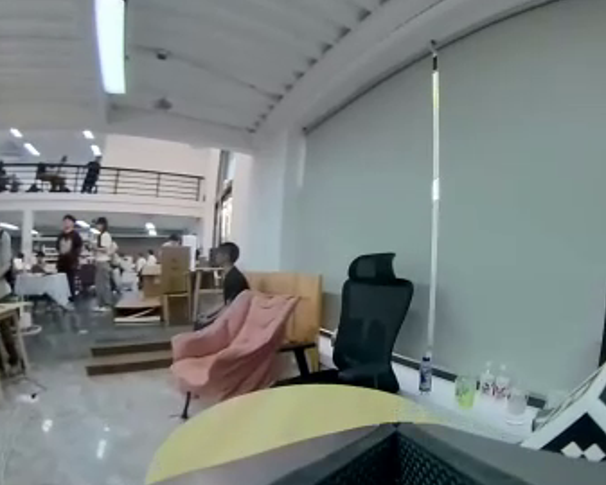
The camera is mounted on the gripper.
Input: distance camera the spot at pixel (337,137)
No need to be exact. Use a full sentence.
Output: The image puts the spot at pixel (337,137) at a depth of 250cm.
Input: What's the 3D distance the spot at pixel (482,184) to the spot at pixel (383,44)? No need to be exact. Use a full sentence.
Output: A straight line from the spot at pixel (482,184) to the spot at pixel (383,44) would be 128cm long.
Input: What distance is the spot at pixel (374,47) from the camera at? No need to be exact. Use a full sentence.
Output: Relative to the camera, the spot at pixel (374,47) sits at a depth of 179cm.
